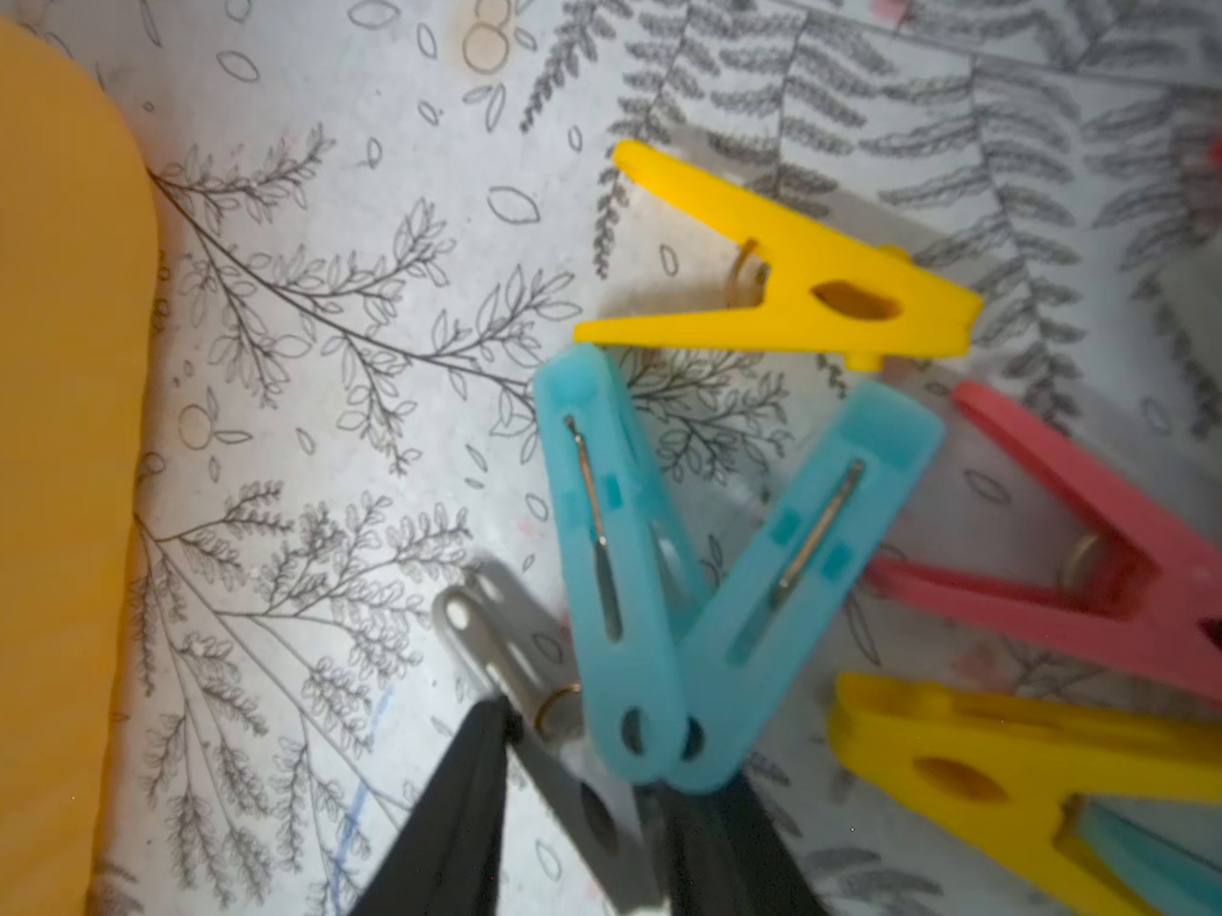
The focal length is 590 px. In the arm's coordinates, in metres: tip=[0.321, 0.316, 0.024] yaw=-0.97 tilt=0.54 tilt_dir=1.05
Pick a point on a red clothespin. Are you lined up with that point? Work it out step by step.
Red clothespin: at (1180, 617)
Going straight down, the gripper lands at: (597, 711)
Gap right in the picture ≈ 0.076 m
Gap up in the picture ≈ 0.026 m
Picture right, in the arm's axes = (cos(yaw), sin(yaw)) = (cos(-0.97), sin(-0.97)) = (0.565, -0.825)
Picture up, in the arm's axes = (-sin(yaw), cos(yaw)) = (0.825, 0.565)
Move = gap right × picture right + gap up × picture up = 0.076 × (0.565, -0.825) + 0.026 × (0.825, 0.565) = (0.064, -0.048) m
Goal = tip + move = (0.321, 0.316) + (0.064, -0.048) = (0.385, 0.268) m
Distance to move = √(0.064² + (-0.048)²) = 0.080 m
Lined up (within 0.02 m)? 0.080 ≥ 0.02, so no
